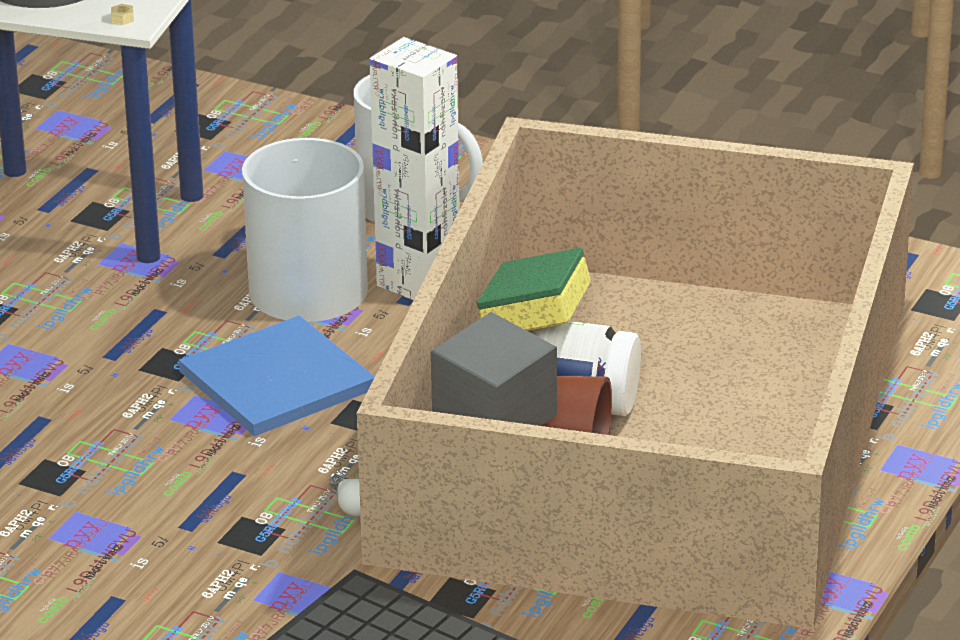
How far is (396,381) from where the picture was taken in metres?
2.22

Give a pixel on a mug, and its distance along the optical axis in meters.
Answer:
(305, 229), 2.453 meters

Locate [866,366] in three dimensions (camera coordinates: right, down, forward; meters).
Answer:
(0.260, 0.031, 2.296)

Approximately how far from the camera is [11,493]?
2315mm

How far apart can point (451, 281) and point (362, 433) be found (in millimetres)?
190

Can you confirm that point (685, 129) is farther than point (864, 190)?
Yes

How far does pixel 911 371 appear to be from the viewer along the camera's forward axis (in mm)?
2430

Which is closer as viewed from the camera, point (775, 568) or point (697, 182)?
point (775, 568)

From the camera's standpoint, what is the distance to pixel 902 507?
229.0 cm

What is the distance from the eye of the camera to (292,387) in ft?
7.89

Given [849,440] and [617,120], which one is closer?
[849,440]

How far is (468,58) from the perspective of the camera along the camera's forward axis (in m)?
4.55

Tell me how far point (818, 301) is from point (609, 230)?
0.16 m

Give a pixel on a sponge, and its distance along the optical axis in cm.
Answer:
[537, 289], 231.8 cm

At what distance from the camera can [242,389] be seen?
2.40 m

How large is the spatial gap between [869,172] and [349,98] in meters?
2.08

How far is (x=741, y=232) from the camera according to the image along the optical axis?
249.2 cm

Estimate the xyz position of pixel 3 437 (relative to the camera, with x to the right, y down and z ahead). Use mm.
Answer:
(-332, 82, 2373)

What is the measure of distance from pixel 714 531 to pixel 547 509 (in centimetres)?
10.9
